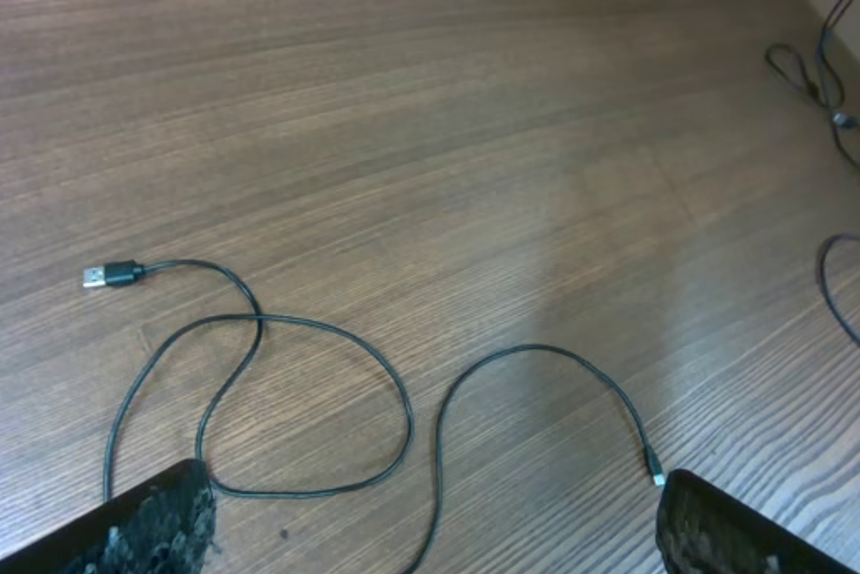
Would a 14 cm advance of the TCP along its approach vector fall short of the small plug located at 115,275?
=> yep
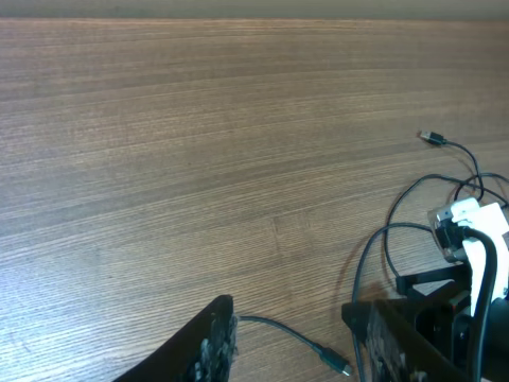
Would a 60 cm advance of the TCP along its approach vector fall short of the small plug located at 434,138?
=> nope
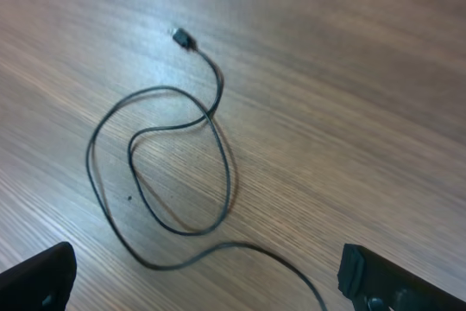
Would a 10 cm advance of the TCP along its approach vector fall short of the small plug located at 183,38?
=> yep
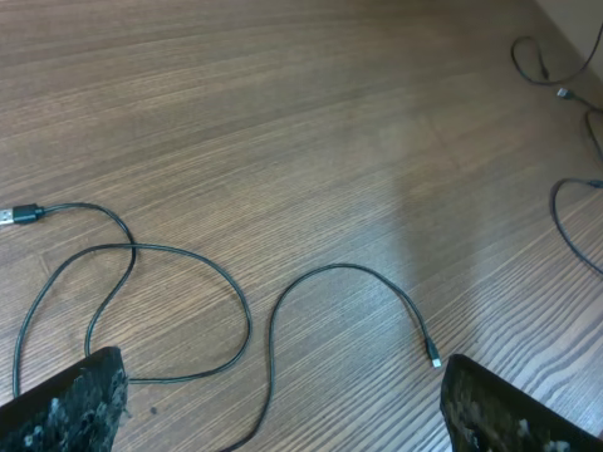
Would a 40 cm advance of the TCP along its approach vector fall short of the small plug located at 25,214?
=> nope
